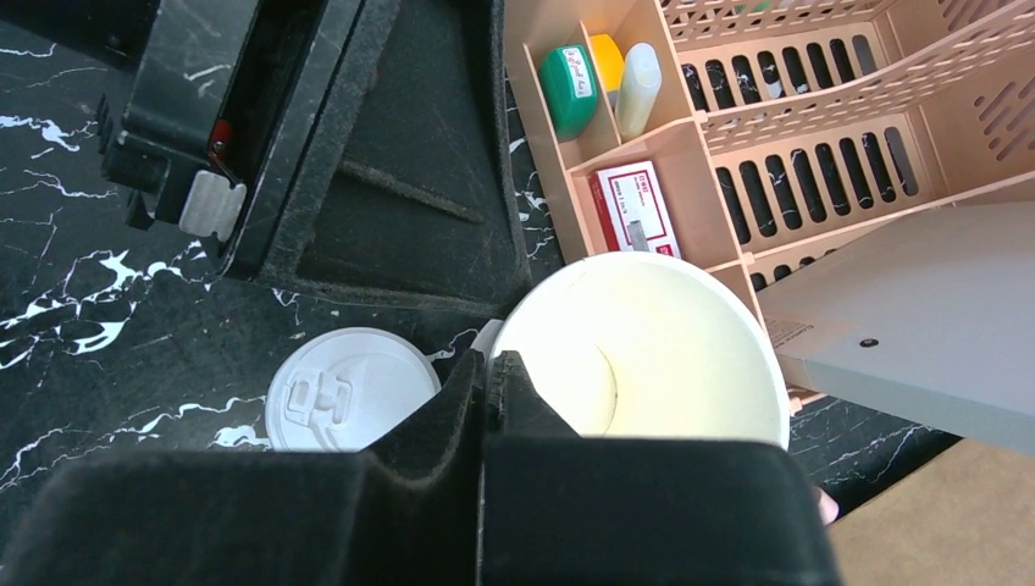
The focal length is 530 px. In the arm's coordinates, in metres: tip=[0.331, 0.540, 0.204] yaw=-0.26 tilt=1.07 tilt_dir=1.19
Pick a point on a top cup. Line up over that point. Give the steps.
Top cup: at (647, 342)
Where the gripper would land: (440, 382)
Offset right in the picture ≈ 0.063 m
Offset up in the picture ≈ 0.009 m
Picture right, in the arm's axes = (cos(yaw), sin(yaw)) = (cos(-0.26), sin(-0.26)) = (0.966, -0.257)
Picture up, in the arm's axes = (-sin(yaw), cos(yaw)) = (0.257, 0.966)
Move = offset right × picture right + offset up × picture up = 0.063 × (0.966, -0.257) + 0.009 × (0.257, 0.966) = (0.063, -0.007) m
New position = tip + move = (0.331, 0.540) + (0.063, -0.007) = (0.394, 0.533) m
Distance to move = √(0.063² + (-0.007)²) = 0.063 m
Lined up already (within 0.02 m)? 0.063 ≥ 0.02, so no
